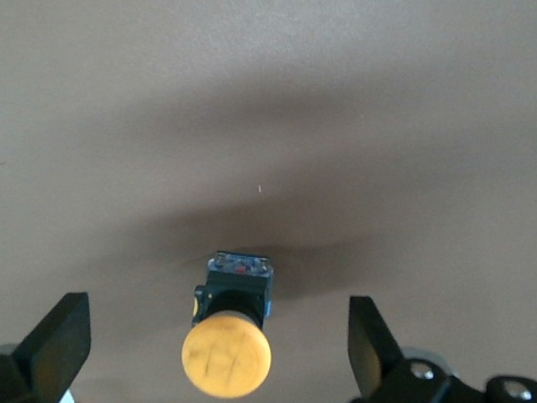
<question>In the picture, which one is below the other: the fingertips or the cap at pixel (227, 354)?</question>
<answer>the cap at pixel (227, 354)</answer>
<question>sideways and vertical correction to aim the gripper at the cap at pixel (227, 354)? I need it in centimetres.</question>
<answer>right by 0.0, down by 3.2</answer>
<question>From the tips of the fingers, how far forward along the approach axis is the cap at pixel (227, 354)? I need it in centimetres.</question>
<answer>2.1</answer>
